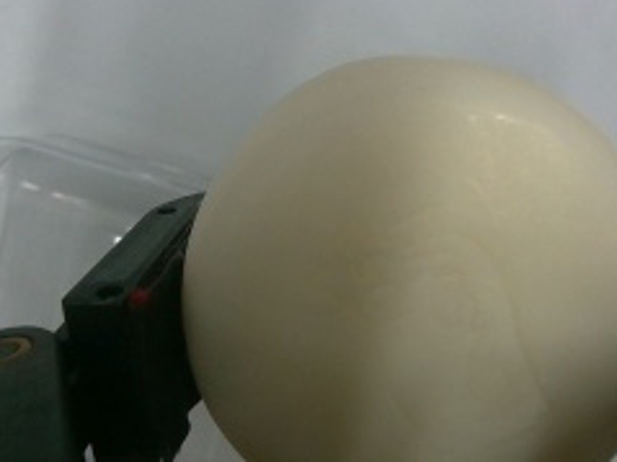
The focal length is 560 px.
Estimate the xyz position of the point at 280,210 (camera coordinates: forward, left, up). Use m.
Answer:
(0.070, 0.003, 0.003)

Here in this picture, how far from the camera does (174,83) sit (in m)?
0.154

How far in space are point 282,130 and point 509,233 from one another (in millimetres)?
31

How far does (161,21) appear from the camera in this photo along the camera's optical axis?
0.151 meters

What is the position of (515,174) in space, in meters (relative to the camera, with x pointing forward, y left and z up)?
(0.065, -0.025, 0.007)

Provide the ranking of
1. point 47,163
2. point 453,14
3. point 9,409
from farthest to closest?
point 47,163 → point 453,14 → point 9,409

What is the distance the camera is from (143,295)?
7.4 centimetres

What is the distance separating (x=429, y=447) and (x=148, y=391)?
0.036m

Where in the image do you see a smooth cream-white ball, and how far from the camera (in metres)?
[429, 200], 0.066 metres

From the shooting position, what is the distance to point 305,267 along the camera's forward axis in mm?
70

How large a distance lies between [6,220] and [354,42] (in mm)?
111

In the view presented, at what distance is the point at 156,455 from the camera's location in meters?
0.076

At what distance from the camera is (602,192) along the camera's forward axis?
67 millimetres

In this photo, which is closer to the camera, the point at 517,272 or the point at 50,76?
the point at 517,272

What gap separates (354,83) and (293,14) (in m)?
0.085

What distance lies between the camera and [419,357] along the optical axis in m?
0.069

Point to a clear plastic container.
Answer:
(1, 241)

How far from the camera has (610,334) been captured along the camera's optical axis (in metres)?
0.068

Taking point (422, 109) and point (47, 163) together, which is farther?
point (47, 163)
